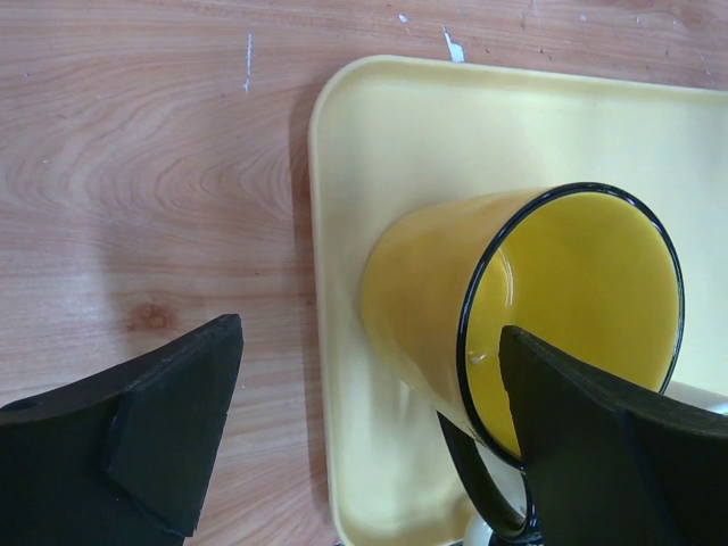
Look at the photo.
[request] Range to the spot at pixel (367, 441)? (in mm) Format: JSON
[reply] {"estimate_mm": 202}
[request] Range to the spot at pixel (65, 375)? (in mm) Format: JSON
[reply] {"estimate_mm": 158}
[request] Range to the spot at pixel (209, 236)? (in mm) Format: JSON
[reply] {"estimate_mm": 171}
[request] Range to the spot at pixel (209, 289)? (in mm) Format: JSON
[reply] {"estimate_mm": 173}
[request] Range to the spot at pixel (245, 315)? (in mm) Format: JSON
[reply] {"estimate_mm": 179}
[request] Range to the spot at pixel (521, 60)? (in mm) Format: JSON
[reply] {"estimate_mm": 215}
